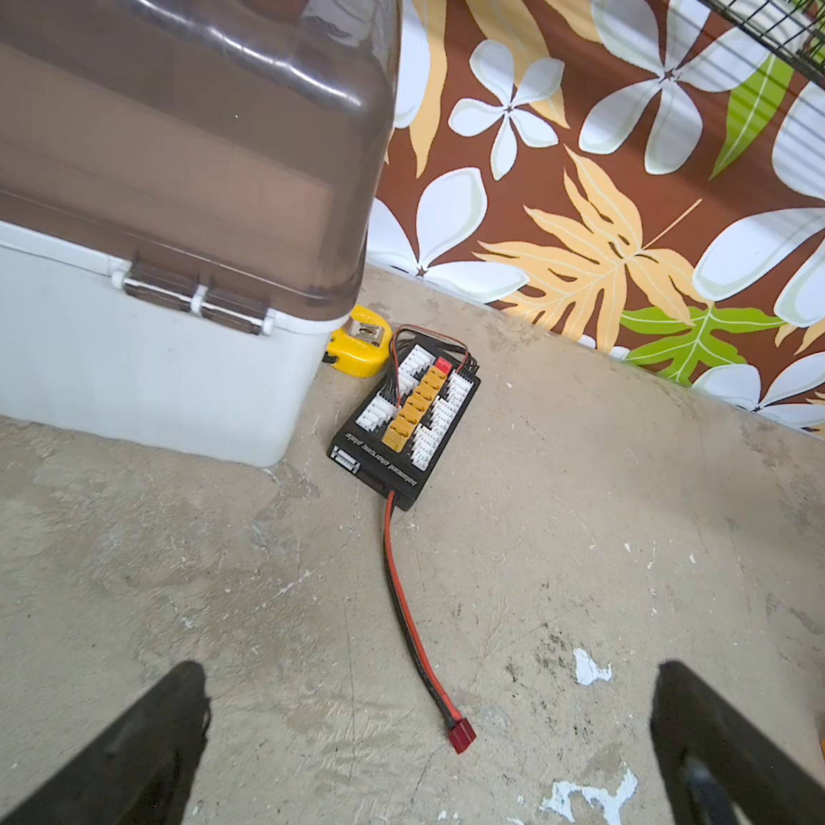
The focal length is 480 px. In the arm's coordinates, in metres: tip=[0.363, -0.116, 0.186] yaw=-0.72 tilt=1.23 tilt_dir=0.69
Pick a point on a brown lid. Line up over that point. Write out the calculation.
Brown lid: pixel (175, 134)
Going straight down, the gripper lands at: (271, 799)
Error right in the image: about -0.090 m
Error up in the image: about 0.141 m
Image right, in the arm's axes = (cos(yaw), sin(yaw)) = (cos(-0.72), sin(-0.72)) = (0.752, -0.659)
Image up, in the arm's axes = (-sin(yaw), cos(yaw)) = (0.659, 0.752)
Move = error right * image right + error up * image up = -0.090 * (0.752, -0.659) + 0.141 * (0.659, 0.752) = (0.025, 0.165) m
Goal = tip + move = (0.363, -0.116) + (0.025, 0.165) = (0.388, 0.049) m
Length of the move = sqrt(0.025^2 + 0.165^2) = 0.167 m
Lined up before moving (within 0.02 m)? 0.167 >= 0.02, so no
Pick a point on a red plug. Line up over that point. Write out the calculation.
Red plug: pixel (459, 735)
Going straight down, the gripper lands at: (271, 799)
Error right in the image: about 0.091 m
Error up in the image: about 0.027 m
Image right, in the arm's axes = (cos(yaw), sin(yaw)) = (cos(-0.72), sin(-0.72)) = (0.752, -0.659)
Image up, in the arm's axes = (-sin(yaw), cos(yaw)) = (0.659, 0.752)
Move = error right * image right + error up * image up = 0.091 * (0.752, -0.659) + 0.027 * (0.659, 0.752) = (0.086, -0.040) m
Goal = tip + move = (0.363, -0.116) + (0.086, -0.040) = (0.449, -0.156) m
Length of the move = sqrt(0.086^2 + (-0.040)^2) = 0.095 m
Lined up before moving (within 0.02 m)? 0.095 >= 0.02, so no
